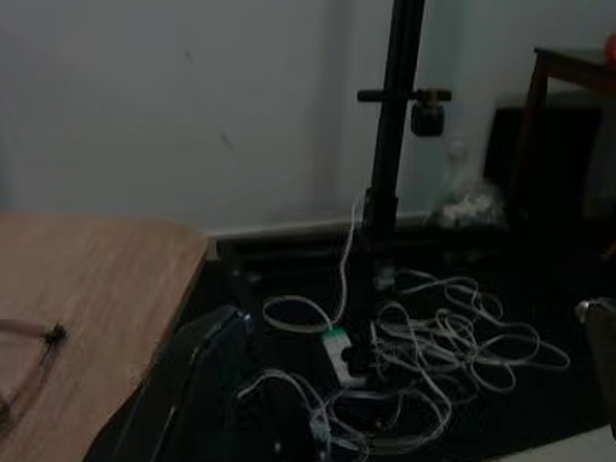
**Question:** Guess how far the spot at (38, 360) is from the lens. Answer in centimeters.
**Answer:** It's roughly 29.0 cm from the lens.

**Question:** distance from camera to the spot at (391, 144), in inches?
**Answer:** Its depth is about 56.9 in.

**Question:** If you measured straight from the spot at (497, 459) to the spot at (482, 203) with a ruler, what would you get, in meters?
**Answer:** ~0.822 m

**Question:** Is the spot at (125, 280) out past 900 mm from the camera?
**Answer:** no

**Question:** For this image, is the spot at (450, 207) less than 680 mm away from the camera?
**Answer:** no

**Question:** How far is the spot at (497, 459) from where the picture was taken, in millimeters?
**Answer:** That's 1083 mm.

